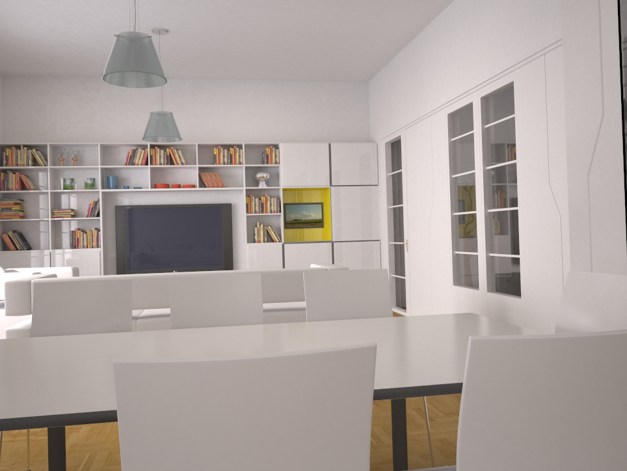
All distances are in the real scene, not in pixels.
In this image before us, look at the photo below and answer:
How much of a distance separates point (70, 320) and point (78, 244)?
5536 millimetres

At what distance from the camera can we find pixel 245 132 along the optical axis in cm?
873

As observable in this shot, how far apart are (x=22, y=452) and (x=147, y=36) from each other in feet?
8.94

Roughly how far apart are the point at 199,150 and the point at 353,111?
2477mm

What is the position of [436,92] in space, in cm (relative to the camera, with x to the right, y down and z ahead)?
(138, -161, 646)

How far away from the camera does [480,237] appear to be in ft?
18.2

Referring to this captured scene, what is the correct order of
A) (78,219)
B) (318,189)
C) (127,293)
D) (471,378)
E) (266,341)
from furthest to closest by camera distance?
(318,189)
(78,219)
(127,293)
(266,341)
(471,378)

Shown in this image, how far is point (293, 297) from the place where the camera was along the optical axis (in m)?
4.62

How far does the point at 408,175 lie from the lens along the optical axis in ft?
24.4

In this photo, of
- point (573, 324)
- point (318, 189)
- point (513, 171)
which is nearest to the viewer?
point (573, 324)

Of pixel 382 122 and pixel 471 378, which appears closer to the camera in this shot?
pixel 471 378

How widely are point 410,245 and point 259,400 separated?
6.58 metres

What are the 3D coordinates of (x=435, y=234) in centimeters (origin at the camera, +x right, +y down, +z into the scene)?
(140, -2, 663)

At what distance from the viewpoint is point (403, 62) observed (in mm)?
7486

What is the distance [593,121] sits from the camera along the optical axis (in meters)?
3.65

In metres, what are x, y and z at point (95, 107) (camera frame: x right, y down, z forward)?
(-3.17, -1.87, 8.33)

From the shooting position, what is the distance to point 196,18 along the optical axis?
6210 mm

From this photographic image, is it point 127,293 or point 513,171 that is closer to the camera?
point 127,293

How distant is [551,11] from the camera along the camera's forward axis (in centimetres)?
431

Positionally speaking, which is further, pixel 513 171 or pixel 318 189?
pixel 318 189

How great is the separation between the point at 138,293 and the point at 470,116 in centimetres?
360

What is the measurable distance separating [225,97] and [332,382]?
809 cm

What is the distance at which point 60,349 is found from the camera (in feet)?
7.18
